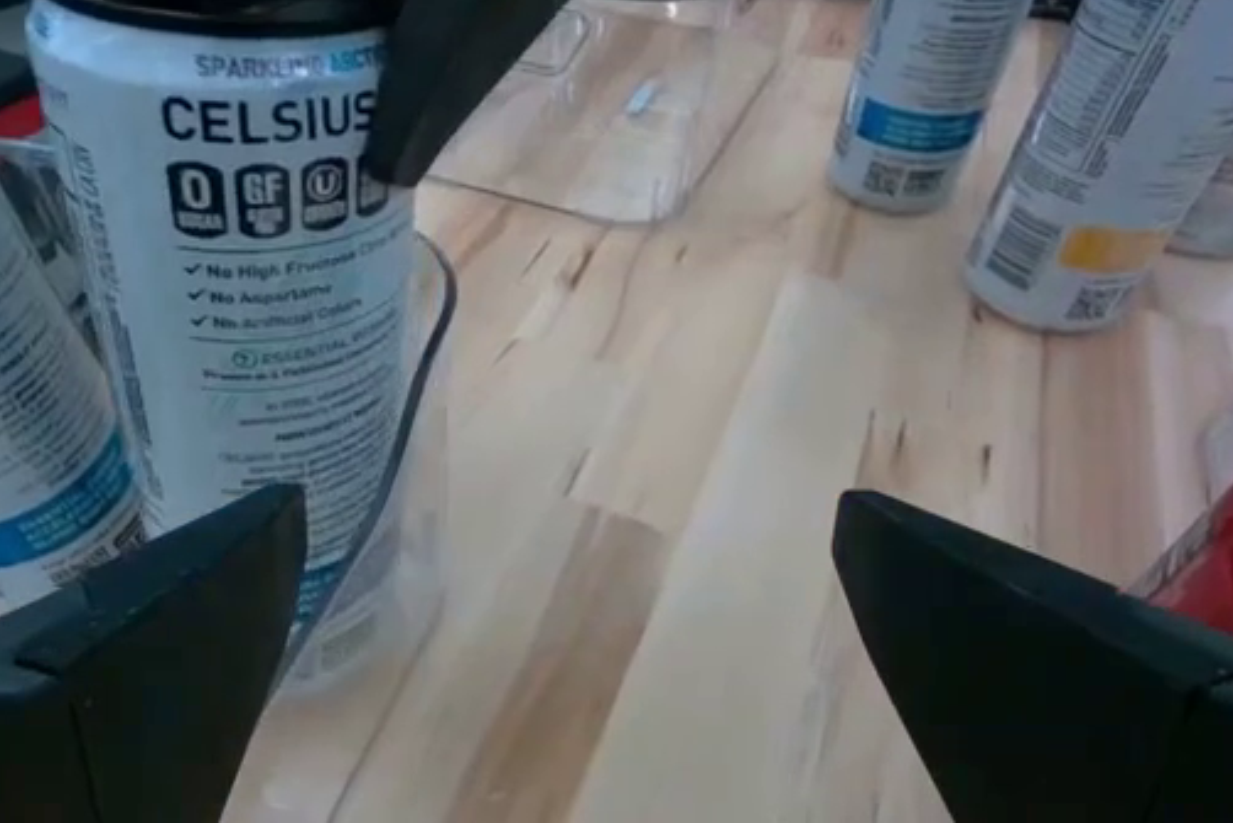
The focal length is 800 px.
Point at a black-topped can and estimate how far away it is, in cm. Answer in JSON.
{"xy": [205, 40], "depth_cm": 10.2}
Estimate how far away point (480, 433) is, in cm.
27.8
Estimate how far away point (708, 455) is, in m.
0.268
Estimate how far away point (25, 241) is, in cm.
16.9
